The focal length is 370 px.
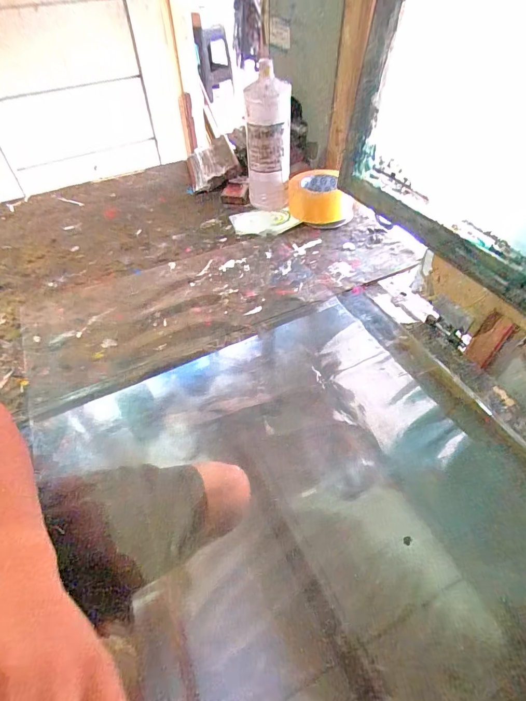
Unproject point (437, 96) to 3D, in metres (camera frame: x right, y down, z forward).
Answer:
(0.251, -0.366, 0.526)

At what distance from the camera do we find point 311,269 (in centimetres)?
62.3

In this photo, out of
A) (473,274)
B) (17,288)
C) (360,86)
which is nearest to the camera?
(473,274)

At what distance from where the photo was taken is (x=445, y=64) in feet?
1.634

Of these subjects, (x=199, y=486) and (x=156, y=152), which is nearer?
(x=199, y=486)

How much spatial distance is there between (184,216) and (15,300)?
0.334 metres

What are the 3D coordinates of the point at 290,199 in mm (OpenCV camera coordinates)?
(54, -294, 710)

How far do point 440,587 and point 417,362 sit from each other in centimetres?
67.3

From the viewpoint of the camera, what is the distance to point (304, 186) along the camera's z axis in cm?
70.2

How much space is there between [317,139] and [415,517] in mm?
924

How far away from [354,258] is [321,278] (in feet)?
0.266

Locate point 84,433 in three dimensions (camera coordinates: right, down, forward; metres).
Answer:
(-0.485, 0.226, 0.990)

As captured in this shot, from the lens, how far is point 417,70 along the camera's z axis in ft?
1.622

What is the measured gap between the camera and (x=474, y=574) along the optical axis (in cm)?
82.4

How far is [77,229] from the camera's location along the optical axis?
2.265 ft

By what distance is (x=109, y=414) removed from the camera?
39.74 inches

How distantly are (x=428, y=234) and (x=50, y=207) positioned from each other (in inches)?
28.68

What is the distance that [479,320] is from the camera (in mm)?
464

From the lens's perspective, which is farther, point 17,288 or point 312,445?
point 312,445

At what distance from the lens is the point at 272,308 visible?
0.565 metres

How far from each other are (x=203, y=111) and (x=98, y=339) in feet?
7.035

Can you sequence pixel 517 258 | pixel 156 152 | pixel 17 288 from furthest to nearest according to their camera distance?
pixel 156 152, pixel 17 288, pixel 517 258

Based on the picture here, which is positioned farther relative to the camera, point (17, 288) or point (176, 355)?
point (17, 288)
